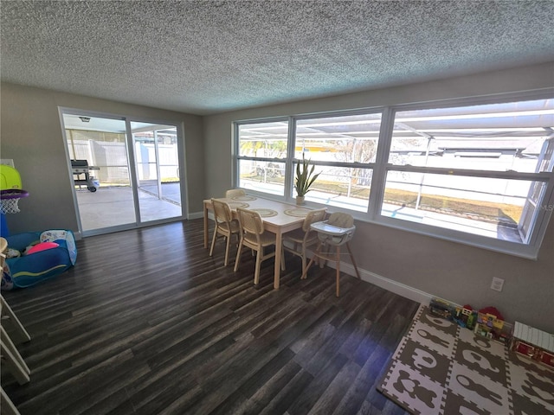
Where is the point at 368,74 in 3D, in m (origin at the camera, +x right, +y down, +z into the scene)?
(0.90, -1.31, 2.12)

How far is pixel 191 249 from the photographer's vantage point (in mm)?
3498

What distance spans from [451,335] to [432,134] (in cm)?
201

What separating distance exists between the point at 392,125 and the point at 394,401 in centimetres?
256

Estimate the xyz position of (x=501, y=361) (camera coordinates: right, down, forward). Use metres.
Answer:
(1.80, 1.24, 1.73)

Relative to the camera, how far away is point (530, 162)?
1880 millimetres

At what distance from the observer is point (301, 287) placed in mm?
2609

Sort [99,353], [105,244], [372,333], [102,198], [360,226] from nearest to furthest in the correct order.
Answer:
[99,353]
[372,333]
[360,226]
[105,244]
[102,198]

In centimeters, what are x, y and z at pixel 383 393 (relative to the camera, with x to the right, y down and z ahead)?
(71, 125, 144)

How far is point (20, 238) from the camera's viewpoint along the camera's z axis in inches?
110

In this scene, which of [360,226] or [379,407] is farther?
[360,226]

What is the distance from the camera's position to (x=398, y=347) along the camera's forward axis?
1.82 metres

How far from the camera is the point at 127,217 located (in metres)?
4.65

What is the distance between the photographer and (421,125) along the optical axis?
2.44 metres

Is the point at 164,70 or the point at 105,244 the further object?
the point at 105,244

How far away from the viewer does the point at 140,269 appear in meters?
2.83

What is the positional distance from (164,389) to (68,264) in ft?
7.48

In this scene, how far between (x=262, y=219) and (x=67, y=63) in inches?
98.3

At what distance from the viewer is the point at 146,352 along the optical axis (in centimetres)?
167

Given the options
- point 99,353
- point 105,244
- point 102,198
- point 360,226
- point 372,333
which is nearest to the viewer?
point 99,353

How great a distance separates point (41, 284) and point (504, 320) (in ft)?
15.8

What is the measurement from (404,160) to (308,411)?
2.50m
